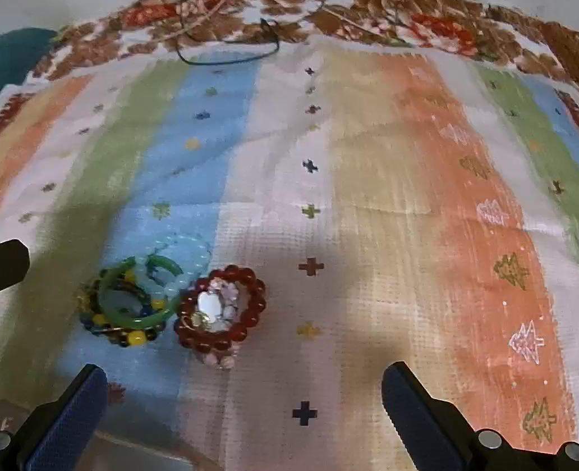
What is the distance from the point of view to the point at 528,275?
26.3 cm

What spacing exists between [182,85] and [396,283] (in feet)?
1.39

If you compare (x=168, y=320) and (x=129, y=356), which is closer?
(x=129, y=356)

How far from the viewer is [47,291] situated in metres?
0.26

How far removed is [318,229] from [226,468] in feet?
0.65

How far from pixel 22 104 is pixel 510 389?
0.91m

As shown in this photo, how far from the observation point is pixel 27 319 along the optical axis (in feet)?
0.79

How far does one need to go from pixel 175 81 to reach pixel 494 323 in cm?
53.0

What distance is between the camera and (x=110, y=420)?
0.642 ft

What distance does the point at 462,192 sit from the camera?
12.68 inches

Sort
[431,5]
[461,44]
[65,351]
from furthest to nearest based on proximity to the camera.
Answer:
[431,5] > [461,44] > [65,351]

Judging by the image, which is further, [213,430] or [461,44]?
[461,44]

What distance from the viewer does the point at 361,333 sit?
235 millimetres

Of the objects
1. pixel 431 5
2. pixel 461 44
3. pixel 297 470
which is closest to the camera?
pixel 297 470

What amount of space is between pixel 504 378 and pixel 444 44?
631mm

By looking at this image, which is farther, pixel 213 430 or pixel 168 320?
pixel 168 320

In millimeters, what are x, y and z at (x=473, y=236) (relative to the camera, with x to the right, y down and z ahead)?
(171, -3, 287)

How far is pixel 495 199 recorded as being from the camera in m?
0.32

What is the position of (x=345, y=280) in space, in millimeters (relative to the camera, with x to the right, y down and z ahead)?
(43, 34, 261)

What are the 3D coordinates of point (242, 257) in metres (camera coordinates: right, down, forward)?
(-0.038, 0.018, 0.279)

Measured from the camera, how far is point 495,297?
0.822ft

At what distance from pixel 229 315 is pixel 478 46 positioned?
0.72 meters

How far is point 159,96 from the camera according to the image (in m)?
0.46
